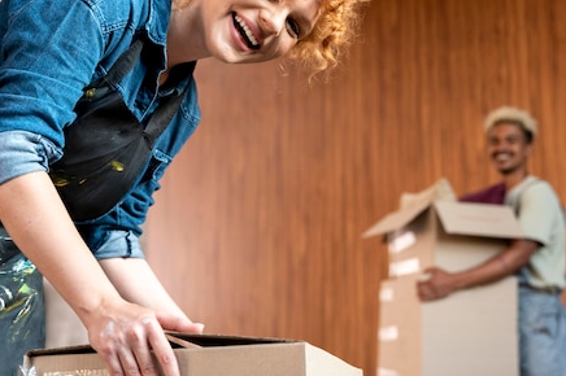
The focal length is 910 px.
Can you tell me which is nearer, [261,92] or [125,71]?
[125,71]

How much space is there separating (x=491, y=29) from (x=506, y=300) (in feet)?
5.28

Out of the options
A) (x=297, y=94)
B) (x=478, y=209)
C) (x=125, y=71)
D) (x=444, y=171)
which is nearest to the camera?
(x=125, y=71)

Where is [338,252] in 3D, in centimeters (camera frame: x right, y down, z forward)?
(28, 33, 459)

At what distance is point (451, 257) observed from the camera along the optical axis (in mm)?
3048

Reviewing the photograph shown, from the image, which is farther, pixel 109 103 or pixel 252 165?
pixel 252 165

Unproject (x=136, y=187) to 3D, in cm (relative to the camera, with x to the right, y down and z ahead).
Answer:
(-19, 0, 119)

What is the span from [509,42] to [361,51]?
852 millimetres

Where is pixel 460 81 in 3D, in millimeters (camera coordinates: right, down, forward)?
(834, -504, 4249)

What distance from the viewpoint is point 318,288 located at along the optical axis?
15.2 ft

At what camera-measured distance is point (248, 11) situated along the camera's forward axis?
1.04 meters

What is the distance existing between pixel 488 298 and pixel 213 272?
2402 mm

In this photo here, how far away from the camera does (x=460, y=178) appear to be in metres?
4.16

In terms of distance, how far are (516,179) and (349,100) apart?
1.40 metres

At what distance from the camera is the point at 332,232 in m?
4.64

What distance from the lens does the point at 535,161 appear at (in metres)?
3.89

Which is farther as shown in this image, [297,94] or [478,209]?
[297,94]

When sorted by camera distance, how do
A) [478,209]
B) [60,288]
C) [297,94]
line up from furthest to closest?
[297,94] > [478,209] > [60,288]

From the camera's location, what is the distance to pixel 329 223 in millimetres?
4659

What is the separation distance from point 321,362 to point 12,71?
15.2 inches

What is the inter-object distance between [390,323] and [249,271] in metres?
1.82

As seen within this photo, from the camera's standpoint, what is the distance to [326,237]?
4.66 meters

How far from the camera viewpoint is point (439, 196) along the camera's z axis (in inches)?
126
